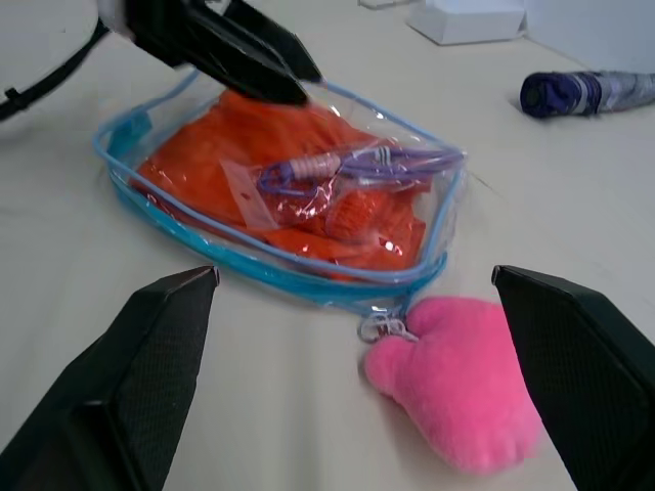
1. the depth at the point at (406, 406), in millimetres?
about 195mm
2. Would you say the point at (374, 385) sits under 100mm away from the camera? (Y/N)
N
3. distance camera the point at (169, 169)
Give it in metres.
about 0.268m
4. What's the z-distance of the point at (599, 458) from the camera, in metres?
about 0.063m
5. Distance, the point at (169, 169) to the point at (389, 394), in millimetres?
about 196mm
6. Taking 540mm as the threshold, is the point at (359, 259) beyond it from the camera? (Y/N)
N
